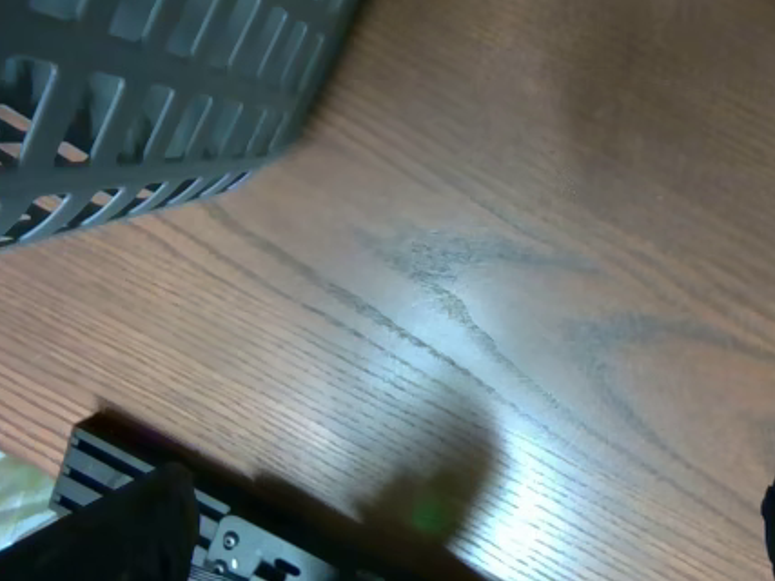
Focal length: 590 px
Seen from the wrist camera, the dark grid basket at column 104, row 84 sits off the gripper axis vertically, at 5.4cm up.
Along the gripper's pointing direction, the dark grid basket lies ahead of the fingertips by 8.9cm.
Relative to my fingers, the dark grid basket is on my left.
